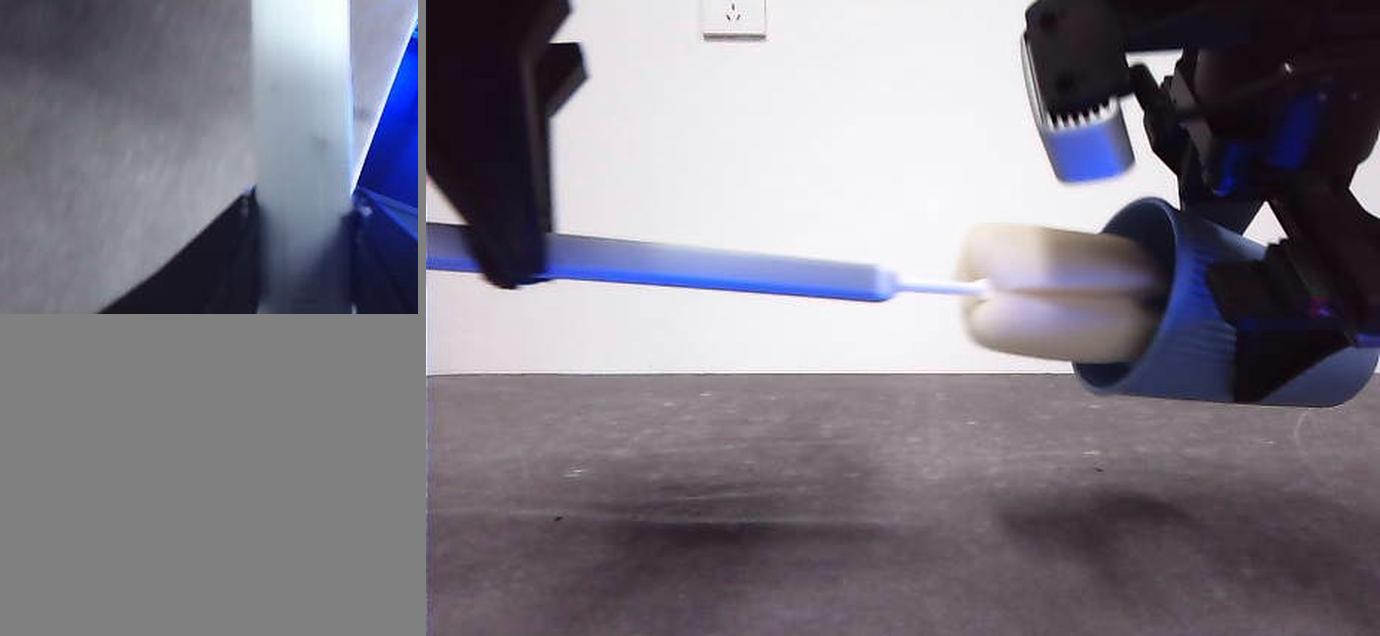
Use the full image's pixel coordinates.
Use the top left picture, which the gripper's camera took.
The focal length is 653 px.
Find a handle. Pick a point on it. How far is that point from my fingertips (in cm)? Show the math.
Where the fingertips would meet: pixel (309, 237), depth ~ 12.3 cm
Handle: pixel (297, 22), depth ~ 11.3 cm
Forward = object depth - fingertip depth = 11.3 - 12.3 = -1.0 cm
Right of the fingertips ~ -0.2 cm
Down from the fingertips ~ -4.0 cm
Straight-line distance = sqrt(forward**2 + right**2 + down**2) = sqrt((-1.0)**2 + (-0.2)**2 + (-4.0)**2) = 4.1 cm
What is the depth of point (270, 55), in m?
0.114
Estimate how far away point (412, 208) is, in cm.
90.7
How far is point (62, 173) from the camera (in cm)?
24.1
